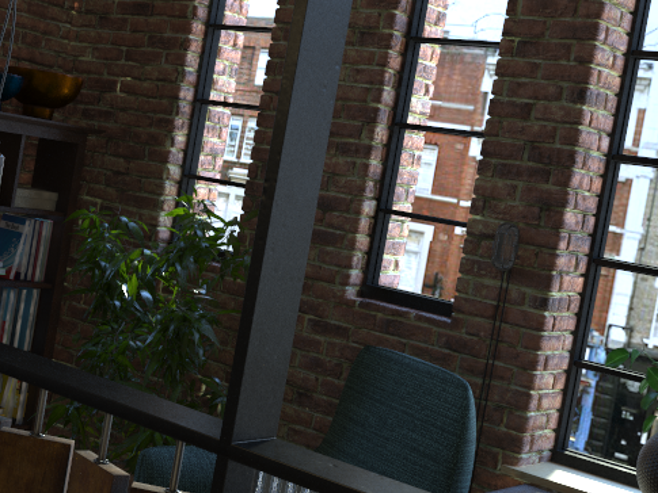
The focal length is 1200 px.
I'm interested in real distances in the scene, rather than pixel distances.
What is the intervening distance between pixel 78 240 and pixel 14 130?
694 mm

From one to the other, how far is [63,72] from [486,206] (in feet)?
6.84

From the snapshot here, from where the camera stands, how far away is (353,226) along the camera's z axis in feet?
14.1

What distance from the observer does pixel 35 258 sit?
479cm

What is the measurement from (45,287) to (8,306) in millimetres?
180

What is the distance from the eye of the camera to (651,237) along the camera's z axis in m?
4.04

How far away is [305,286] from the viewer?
439 centimetres

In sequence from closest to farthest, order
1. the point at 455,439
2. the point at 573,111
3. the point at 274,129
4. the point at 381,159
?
the point at 274,129
the point at 455,439
the point at 573,111
the point at 381,159

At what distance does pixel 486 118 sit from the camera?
13.8 feet

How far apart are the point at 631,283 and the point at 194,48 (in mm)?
1904

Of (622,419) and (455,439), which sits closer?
(455,439)

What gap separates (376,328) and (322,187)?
55cm

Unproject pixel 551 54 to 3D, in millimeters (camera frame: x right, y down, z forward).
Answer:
(691, -610, 3933)

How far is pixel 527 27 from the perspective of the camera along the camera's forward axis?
3.98m

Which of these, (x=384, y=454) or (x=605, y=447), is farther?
(x=605, y=447)

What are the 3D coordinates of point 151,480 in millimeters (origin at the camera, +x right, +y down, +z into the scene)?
(-560, 742, 3776)

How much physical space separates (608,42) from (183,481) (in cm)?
193

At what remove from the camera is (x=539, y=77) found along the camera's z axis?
156 inches

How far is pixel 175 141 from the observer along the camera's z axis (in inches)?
189

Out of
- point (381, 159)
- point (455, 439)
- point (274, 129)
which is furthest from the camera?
point (381, 159)

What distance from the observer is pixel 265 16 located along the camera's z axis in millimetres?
4723

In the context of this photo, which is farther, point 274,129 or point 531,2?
point 531,2

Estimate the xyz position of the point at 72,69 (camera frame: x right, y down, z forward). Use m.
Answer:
(-1.11, -0.77, 5.11)
